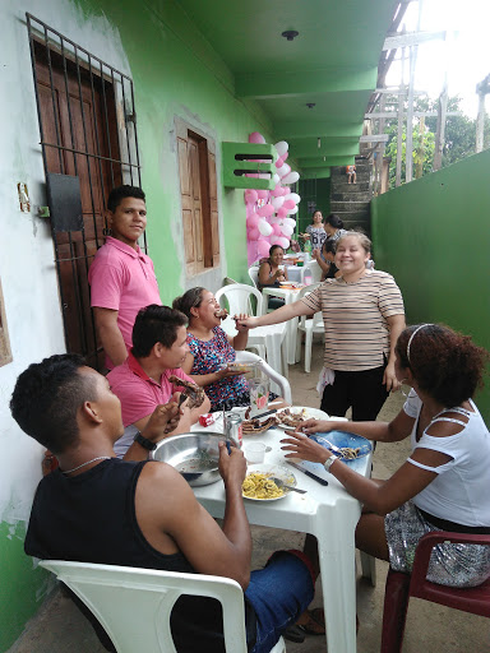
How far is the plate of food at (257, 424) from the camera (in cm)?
189.1
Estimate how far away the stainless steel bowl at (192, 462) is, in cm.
168.5
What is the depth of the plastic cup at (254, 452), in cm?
167.7
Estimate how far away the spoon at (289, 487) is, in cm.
150.0
